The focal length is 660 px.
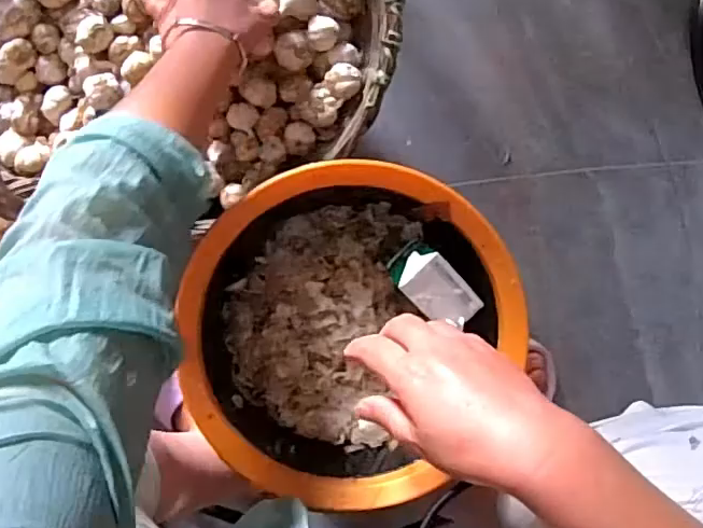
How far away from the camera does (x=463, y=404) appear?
348 millimetres

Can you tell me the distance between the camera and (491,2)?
28.78 inches

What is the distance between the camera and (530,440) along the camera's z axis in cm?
32.6

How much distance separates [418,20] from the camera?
0.729m

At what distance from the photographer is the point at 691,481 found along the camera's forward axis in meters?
0.366

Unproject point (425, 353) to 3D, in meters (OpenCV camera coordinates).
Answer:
(0.043, 0.052, 0.382)

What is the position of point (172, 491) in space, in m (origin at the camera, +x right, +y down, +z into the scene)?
(-0.154, 0.192, 0.528)

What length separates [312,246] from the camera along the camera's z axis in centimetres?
57.0

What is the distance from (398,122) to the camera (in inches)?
29.03

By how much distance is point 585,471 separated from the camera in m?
0.319

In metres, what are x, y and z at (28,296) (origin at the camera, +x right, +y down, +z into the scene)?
(-0.135, 0.009, 0.256)

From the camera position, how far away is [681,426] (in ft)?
1.328
